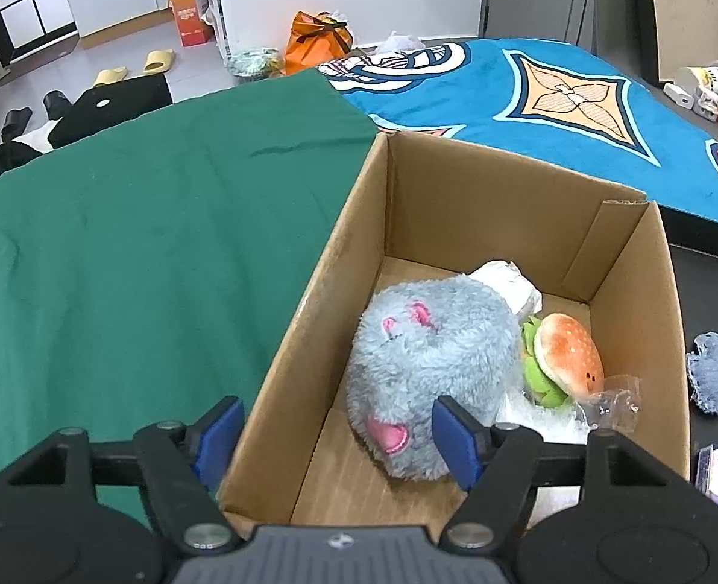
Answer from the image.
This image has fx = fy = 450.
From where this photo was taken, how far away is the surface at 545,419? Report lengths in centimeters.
17.9

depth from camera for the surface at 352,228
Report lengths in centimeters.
19.3

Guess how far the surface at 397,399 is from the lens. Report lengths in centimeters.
16.2

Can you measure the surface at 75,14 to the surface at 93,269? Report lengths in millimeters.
2415

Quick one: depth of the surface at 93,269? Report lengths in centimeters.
31.3

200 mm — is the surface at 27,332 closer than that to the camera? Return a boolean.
False

